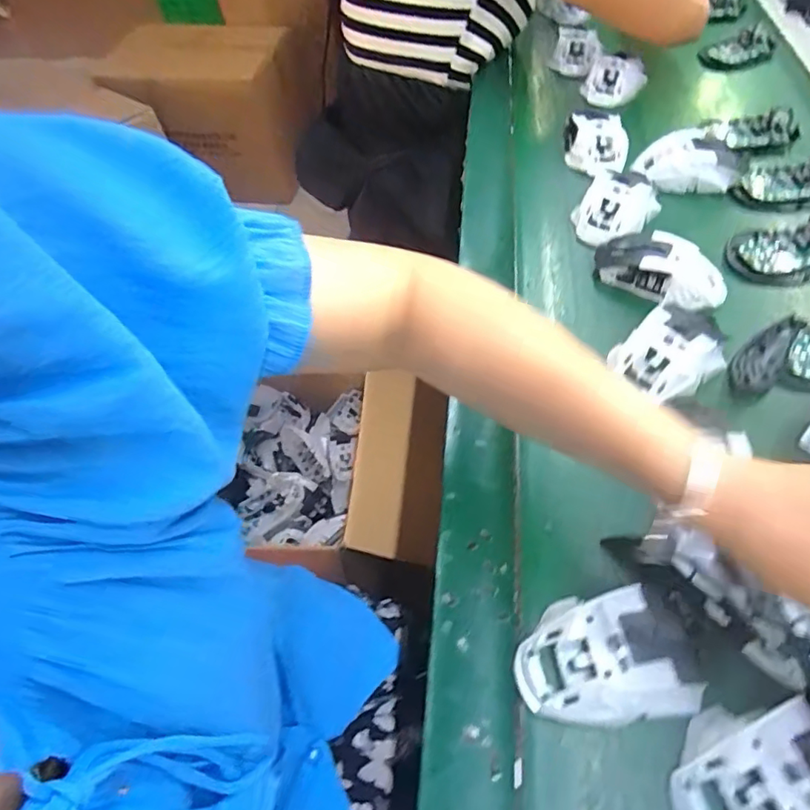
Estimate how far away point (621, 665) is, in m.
0.288
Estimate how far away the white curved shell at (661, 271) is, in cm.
48.7
